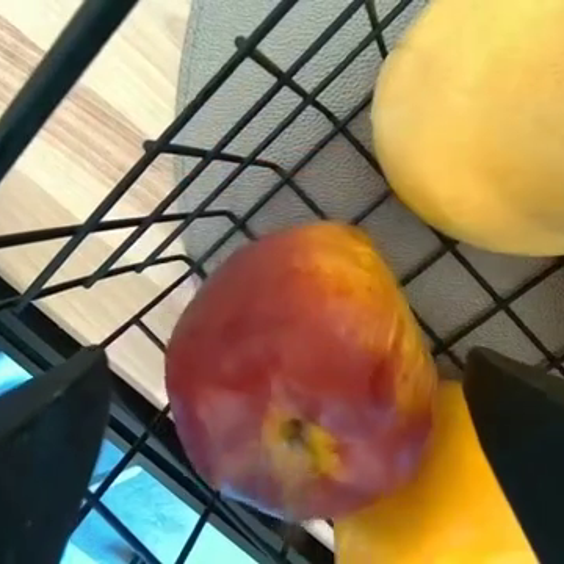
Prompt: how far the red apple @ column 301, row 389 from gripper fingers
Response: 0.5 cm

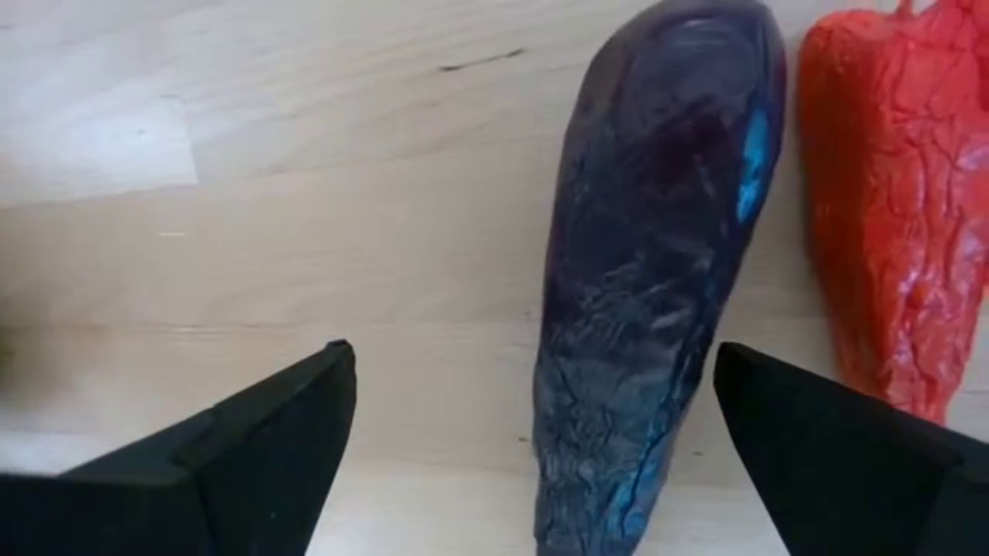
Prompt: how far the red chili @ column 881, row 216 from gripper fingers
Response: 6.8 cm

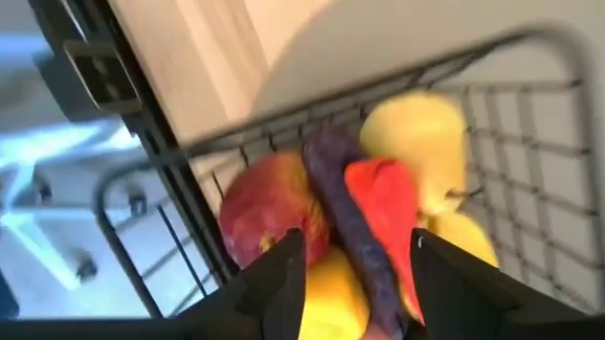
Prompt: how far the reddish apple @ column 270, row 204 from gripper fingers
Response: 9.6 cm

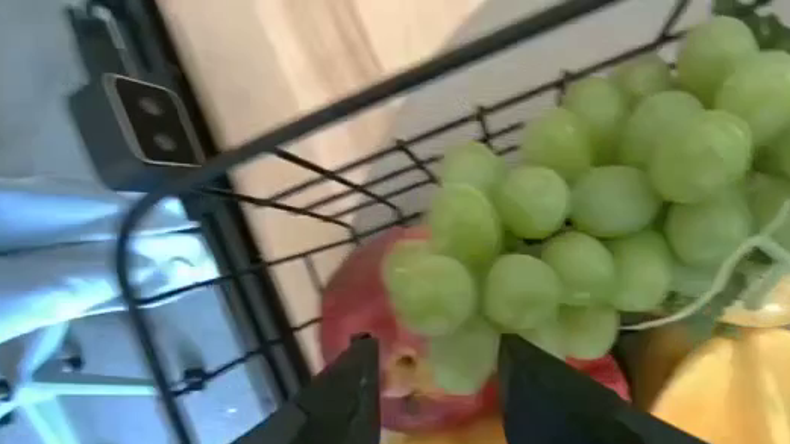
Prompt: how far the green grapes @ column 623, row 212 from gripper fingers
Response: 5.2 cm

